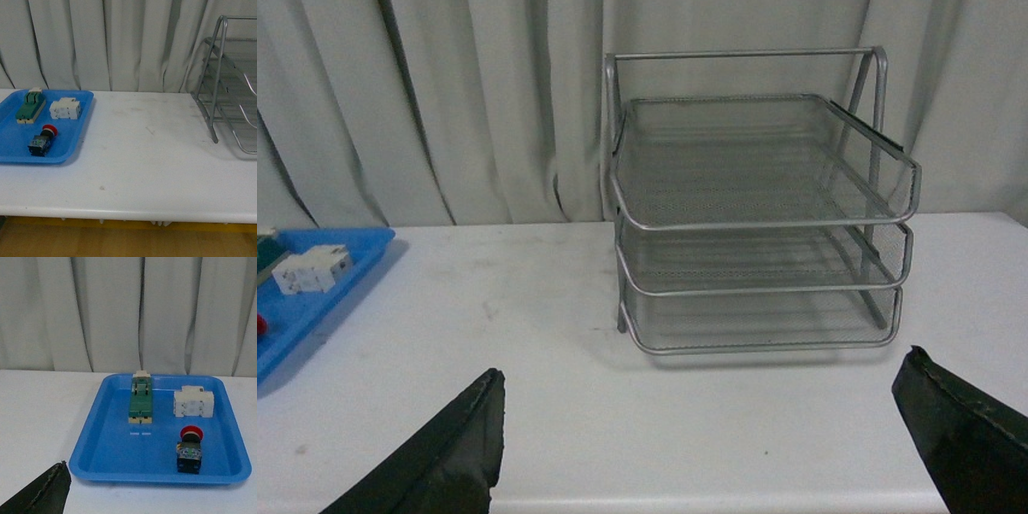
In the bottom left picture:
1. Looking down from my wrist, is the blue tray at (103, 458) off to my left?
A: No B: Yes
B
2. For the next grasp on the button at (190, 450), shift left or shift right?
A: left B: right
B
